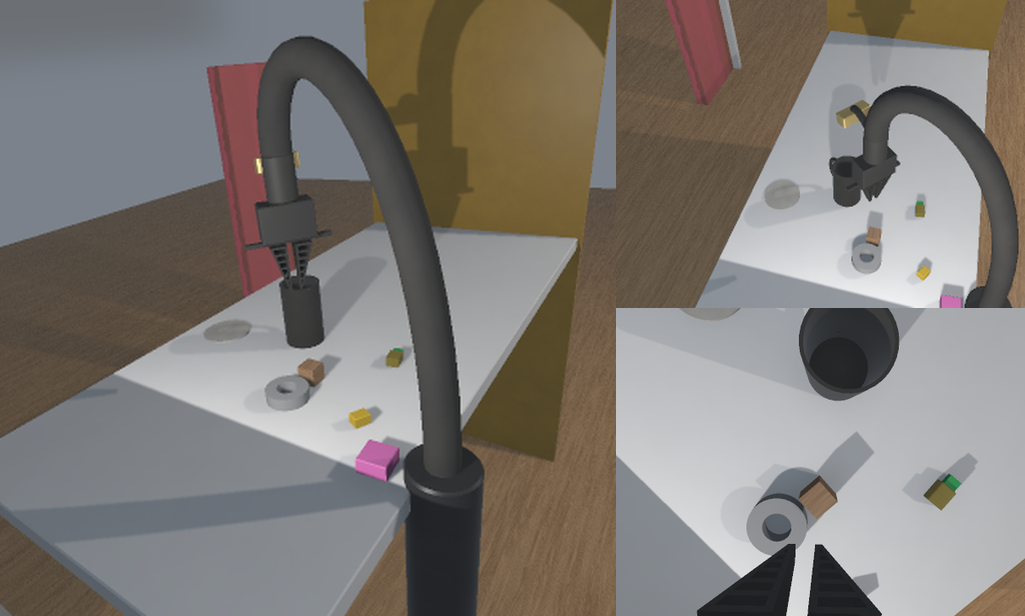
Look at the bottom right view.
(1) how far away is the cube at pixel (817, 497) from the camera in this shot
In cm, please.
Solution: Its depth is about 29.3 cm.
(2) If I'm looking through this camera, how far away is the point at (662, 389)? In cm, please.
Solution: Depth: 30.2 cm.
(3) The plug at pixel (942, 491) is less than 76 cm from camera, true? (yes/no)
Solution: Yes
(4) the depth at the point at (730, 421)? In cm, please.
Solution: Roughly 30.8 cm from the viewpoint.
